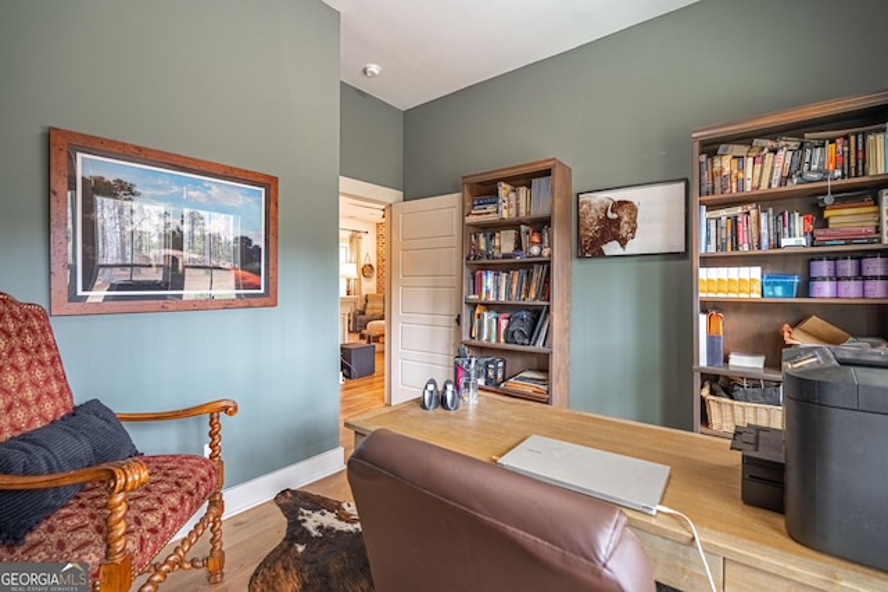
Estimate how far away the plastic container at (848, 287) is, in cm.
197.6
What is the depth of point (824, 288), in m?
2.041
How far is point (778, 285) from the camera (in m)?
2.162
